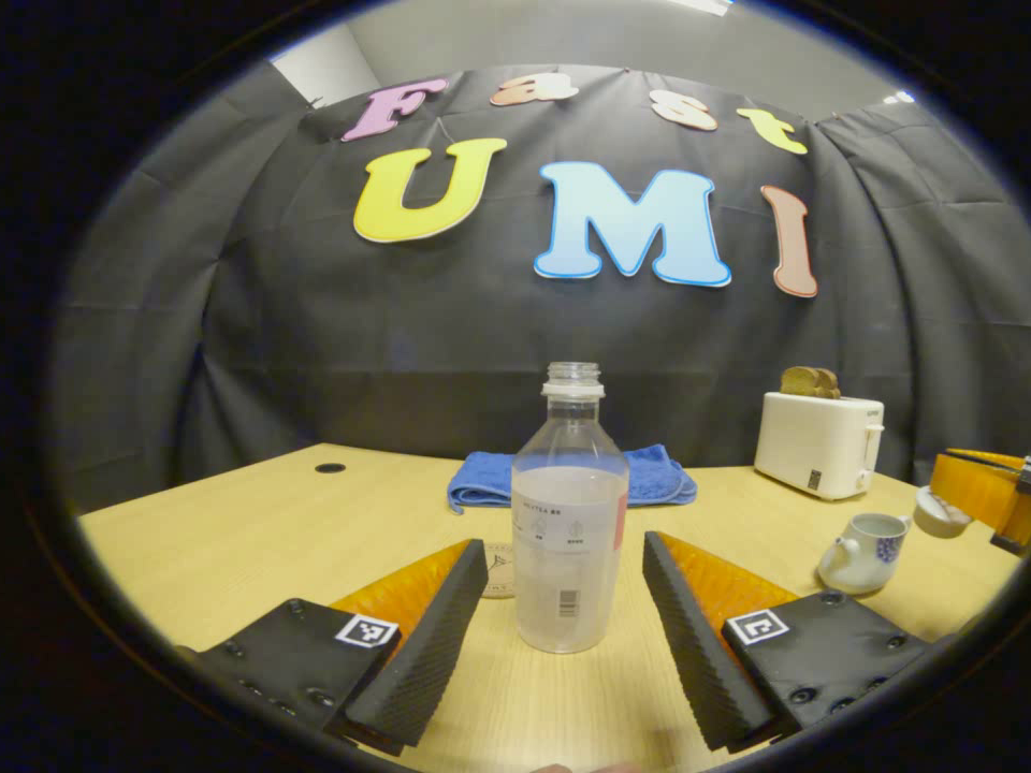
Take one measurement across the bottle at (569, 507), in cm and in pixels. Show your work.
Physical size ≈ 5.6 cm
Endpoints: (512, 507), (625, 507)
Size in pixels = 625 − 512 = 113 px
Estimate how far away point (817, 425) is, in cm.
41.0
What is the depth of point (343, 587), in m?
0.209
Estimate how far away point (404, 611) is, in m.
0.080
